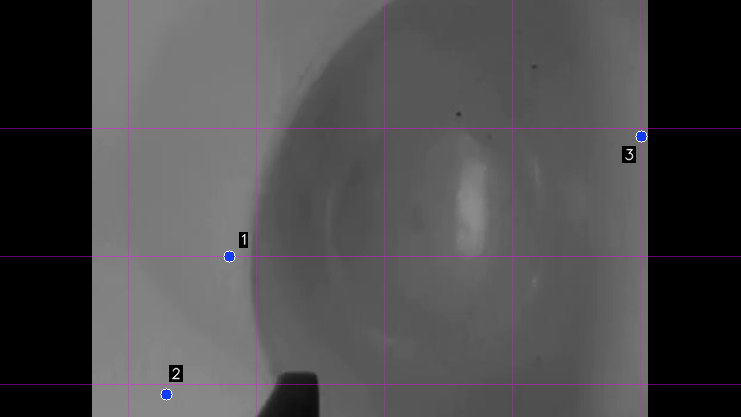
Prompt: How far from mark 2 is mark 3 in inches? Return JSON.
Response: {"answer_in": 6.6}

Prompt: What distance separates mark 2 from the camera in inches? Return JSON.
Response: {"answer_in": 9.0}

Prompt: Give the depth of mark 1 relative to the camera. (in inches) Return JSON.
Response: {"answer_in": 9.1}

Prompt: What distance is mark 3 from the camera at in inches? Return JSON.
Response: {"answer_in": 9.0}

